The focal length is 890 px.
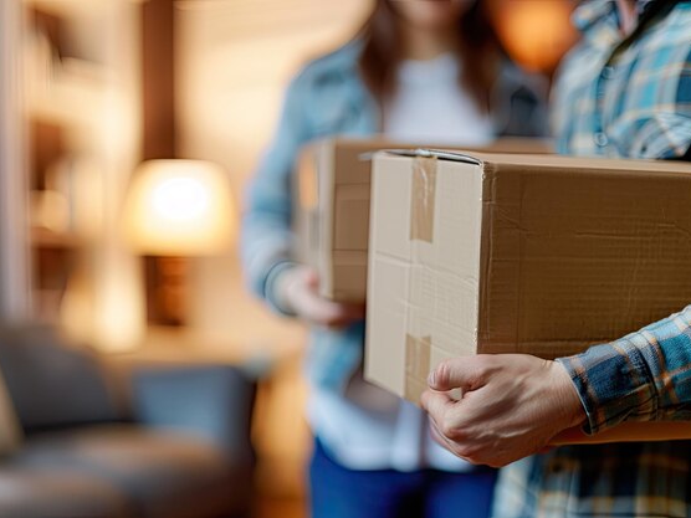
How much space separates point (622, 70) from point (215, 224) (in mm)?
2334

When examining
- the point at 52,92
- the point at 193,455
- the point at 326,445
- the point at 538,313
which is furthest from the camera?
the point at 52,92

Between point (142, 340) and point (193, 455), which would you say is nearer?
point (193, 455)

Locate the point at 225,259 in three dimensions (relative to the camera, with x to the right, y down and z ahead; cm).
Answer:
(-48, 0, 358)

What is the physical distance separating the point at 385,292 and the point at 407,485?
0.46m

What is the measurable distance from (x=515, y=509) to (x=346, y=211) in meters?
0.42

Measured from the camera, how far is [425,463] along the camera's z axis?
51.4 inches

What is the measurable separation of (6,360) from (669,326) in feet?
7.62

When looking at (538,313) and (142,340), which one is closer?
(538,313)

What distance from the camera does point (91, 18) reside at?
3.36m

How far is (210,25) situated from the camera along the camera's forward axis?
11.7ft

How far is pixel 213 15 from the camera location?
3561 millimetres

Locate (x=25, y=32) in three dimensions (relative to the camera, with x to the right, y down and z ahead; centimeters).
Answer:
(-108, -76, 304)

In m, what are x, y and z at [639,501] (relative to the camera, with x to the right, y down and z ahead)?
(0.30, 0.25, 0.92)

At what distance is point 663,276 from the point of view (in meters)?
0.82

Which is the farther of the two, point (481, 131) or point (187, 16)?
point (187, 16)

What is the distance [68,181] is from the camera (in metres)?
3.27

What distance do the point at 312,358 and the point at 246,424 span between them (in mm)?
1425

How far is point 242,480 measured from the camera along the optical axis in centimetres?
275

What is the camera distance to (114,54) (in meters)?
3.39

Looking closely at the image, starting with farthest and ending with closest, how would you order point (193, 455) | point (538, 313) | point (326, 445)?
point (193, 455), point (326, 445), point (538, 313)

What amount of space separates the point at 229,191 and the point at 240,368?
71 centimetres

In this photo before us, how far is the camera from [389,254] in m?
0.96
